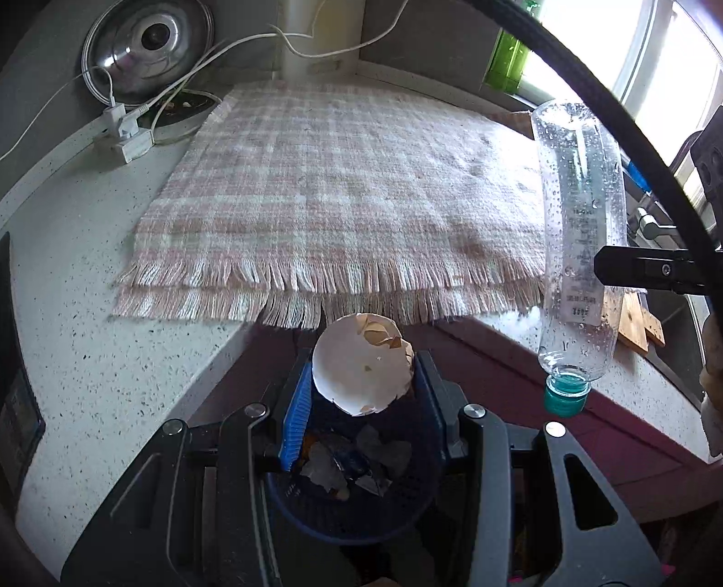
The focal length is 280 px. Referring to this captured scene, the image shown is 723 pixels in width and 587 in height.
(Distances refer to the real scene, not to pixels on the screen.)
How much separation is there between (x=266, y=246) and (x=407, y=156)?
0.212 meters

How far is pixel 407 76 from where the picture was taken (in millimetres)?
531

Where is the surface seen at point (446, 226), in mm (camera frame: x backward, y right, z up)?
(-239, 76, 60)

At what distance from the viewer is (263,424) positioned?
0.071 meters

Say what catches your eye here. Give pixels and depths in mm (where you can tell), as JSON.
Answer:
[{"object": "green bottle", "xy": [510, 57]}, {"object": "steel lid", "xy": [147, 48]}, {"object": "speckled counter", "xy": [87, 363]}, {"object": "plug", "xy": [126, 135]}, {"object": "dark blue mesh trash basket", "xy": [357, 514]}, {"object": "broken white eggshell", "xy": [361, 363], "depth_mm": 112}]

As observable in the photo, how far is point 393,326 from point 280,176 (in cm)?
20.6

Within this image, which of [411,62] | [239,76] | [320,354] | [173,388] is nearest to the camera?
[320,354]

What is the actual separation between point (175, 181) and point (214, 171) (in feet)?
0.148

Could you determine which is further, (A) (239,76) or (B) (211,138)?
(A) (239,76)

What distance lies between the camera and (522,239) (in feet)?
0.808

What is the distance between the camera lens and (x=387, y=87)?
54.0 cm

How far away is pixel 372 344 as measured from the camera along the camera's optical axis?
0.380 feet

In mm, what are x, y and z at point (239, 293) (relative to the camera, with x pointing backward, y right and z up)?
(-182, -84, 0)

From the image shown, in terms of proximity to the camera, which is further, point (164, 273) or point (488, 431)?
point (164, 273)

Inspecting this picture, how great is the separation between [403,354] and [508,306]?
0.497ft

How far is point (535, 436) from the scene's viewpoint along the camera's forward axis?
0.065 meters

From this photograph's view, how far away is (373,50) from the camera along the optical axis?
1.685 ft

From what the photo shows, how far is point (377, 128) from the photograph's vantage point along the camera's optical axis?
34.9cm
